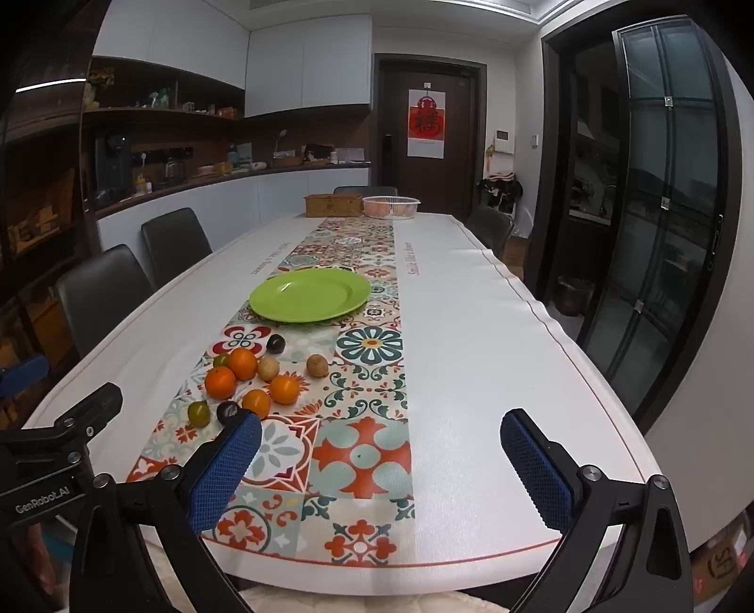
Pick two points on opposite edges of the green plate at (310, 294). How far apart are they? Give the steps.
Physical size: about 21.7 cm
Edge pixels: (249, 304), (370, 285)
Size in the image = sqrt((370 - 249)^2 + (304 - 285)^2) = 122 px
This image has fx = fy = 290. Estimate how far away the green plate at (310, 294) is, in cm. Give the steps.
Depth = focal length * physical size / size in the image = 290 * 21.7 / 122 = 51.6 cm
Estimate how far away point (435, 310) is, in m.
0.496
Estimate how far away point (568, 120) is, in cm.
133.3
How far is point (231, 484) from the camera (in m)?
0.077
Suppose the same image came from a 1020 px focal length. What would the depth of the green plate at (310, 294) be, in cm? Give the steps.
Depth = focal length * physical size / size in the image = 1020 * 21.7 / 122 = 181.4 cm
